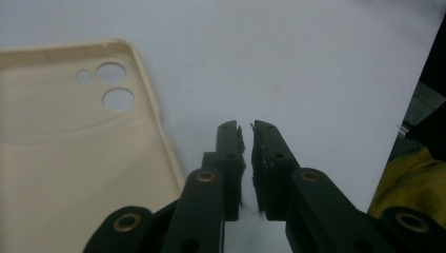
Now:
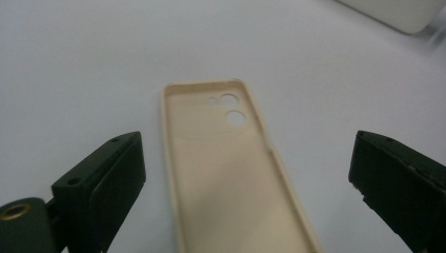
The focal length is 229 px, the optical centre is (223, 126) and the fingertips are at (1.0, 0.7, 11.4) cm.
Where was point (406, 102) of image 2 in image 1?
[343, 62]
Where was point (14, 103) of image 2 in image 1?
out of view
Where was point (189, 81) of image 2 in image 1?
[44, 45]
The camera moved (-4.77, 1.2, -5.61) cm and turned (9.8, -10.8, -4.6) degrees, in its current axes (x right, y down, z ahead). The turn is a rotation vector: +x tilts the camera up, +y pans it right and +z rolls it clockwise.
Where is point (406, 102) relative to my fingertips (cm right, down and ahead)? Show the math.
Match in image 1: (343, 62)
Lens distortion: small
With the camera's turn undone = (343, 62) rotated by (-9.8, 10.8, 4.6) degrees = (404, 110)
Parallax in y = 110 - 102 = 8 px, too small to triangulate
Estimated depth ~ 25.4 cm
Right of the camera ~ 20.5 cm
Down from the camera ~ -2.7 cm
From the fingertips = (right, down, depth) - fingertips = (20.5, -2.7, 25.4) - (1.0, 0.7, 11.4) = (19.5, -3.4, 14.0) cm
Between the fingers? no
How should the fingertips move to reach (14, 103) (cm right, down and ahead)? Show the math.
Match in image 1: out of view, so can't triangulate
Estimated depth ~ 18.5 cm
Right of the camera ~ -17.1 cm
Down from the camera ~ -1.9 cm
From the fingertips = (right, down, depth) - fingertips = (-17.1, -1.9, 18.5) - (1.0, 0.7, 11.4) = (-18.1, -2.6, 7.1) cm
Between the fingers? no
